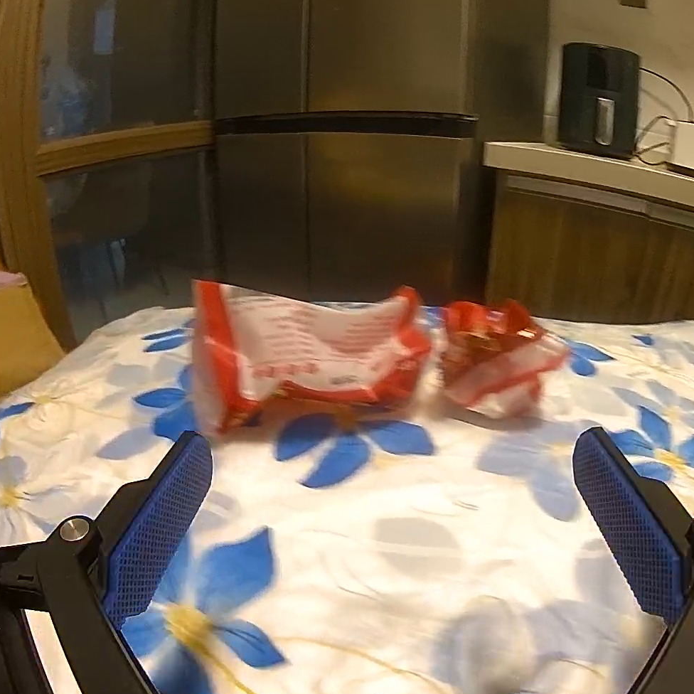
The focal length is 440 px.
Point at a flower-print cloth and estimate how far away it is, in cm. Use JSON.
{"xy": [380, 590], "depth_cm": 16.9}
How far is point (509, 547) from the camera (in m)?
0.19
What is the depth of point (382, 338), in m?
0.28
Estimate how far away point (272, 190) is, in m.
1.02
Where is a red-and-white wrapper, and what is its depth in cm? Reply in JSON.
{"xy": [258, 346], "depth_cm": 23.5}
